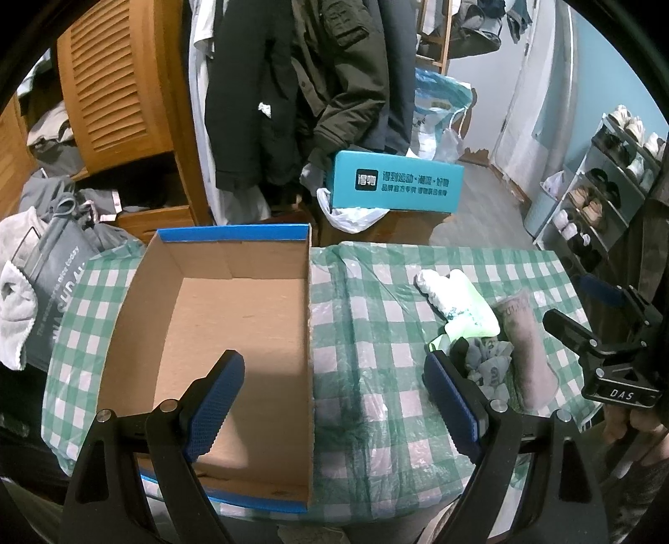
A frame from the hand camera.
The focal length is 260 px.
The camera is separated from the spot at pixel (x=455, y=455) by 24.7 centimetres.
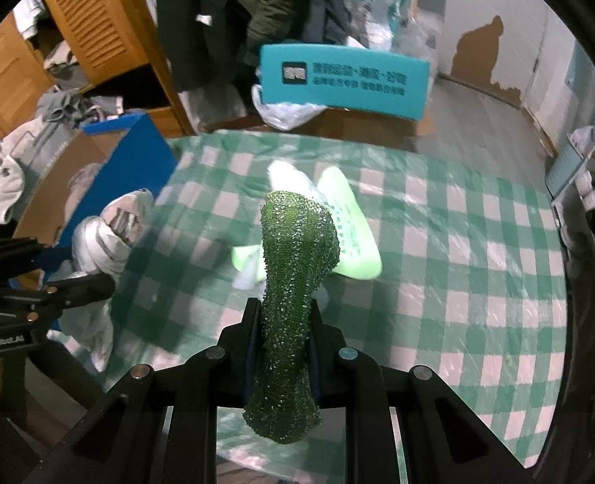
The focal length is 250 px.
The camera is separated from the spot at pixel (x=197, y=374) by 6.2 centimetres.
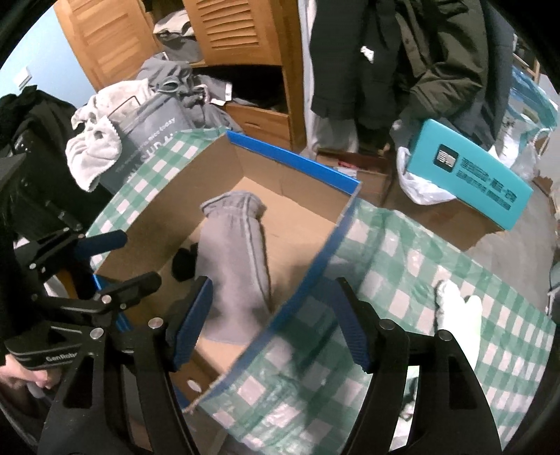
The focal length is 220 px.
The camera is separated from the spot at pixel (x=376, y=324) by 7.3 centimetres.
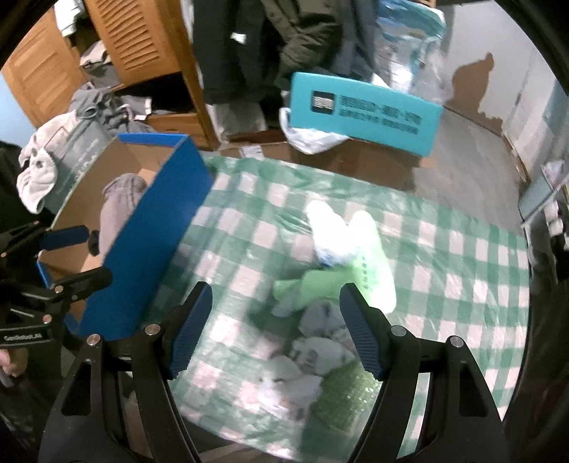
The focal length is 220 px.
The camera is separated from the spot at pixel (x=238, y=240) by 30.1 centimetres.
